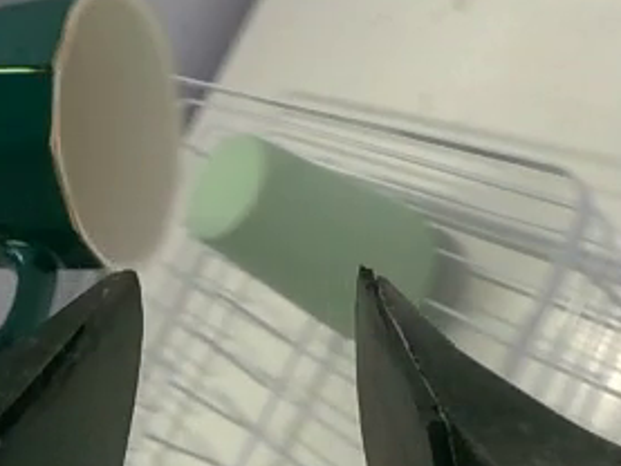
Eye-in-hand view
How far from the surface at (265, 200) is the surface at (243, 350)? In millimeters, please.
~225 mm

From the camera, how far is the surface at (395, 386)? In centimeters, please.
~10.0 cm

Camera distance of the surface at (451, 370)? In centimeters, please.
~10.0 cm

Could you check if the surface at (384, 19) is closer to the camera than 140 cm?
yes

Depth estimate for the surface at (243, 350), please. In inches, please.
~24.9 in

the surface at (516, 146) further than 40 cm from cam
yes

